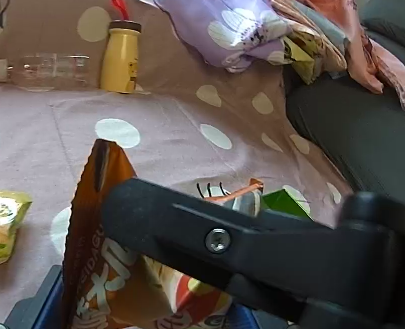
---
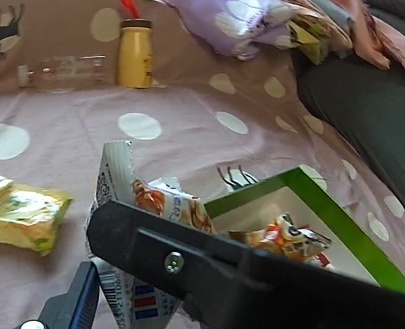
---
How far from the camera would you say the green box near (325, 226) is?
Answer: approx. 38.2 cm
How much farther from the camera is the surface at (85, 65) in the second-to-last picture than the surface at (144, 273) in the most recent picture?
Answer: 43.3 cm
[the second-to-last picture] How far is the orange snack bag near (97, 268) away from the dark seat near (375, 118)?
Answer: approx. 88.0 cm
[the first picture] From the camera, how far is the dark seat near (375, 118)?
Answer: approx. 77.1 cm
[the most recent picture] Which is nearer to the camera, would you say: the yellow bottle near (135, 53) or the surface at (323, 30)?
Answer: the yellow bottle near (135, 53)
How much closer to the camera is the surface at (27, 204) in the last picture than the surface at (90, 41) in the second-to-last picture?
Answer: 25.4 cm
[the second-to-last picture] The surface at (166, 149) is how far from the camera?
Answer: approx. 45.0 cm
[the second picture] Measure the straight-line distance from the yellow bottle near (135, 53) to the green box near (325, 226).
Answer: approx. 44.4 cm
